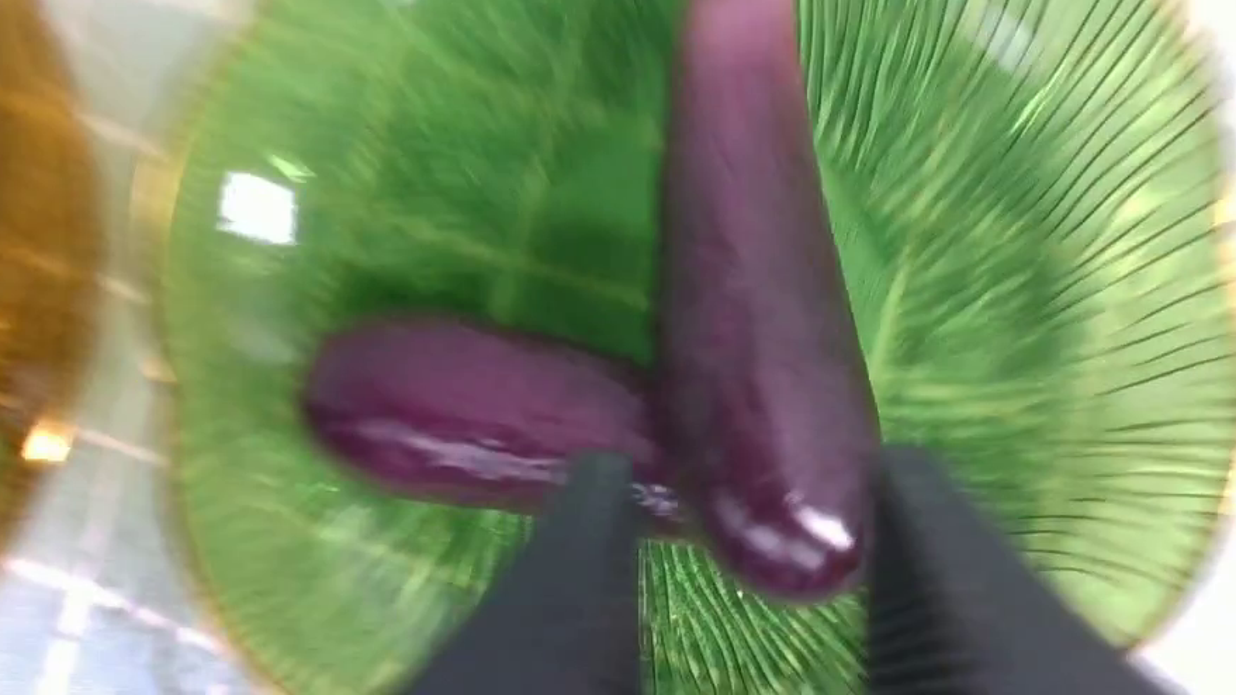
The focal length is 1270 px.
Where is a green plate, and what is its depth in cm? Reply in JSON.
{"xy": [412, 165], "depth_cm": 29.8}
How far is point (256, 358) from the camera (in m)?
0.291
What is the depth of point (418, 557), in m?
0.295
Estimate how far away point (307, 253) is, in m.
0.296
